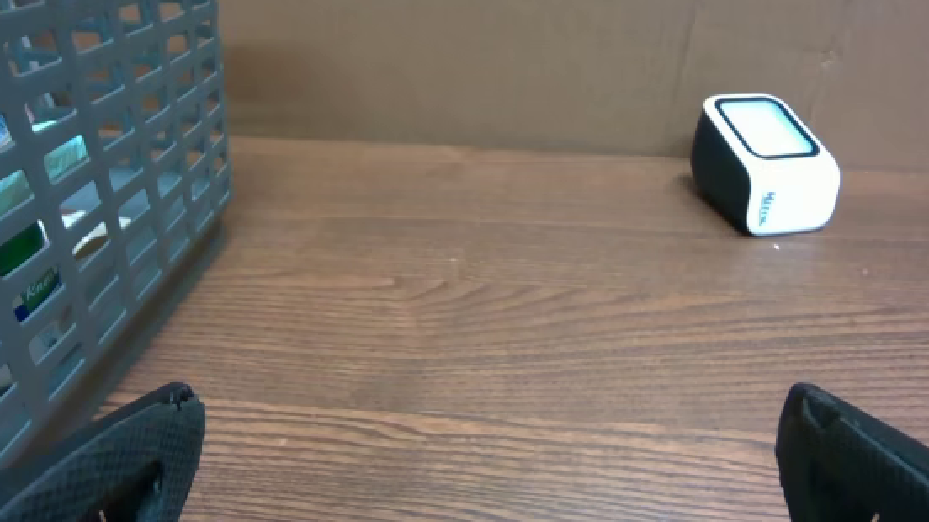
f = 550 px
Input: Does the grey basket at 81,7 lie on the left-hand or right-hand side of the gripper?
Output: left
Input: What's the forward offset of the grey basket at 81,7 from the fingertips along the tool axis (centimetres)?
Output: 17.9 cm
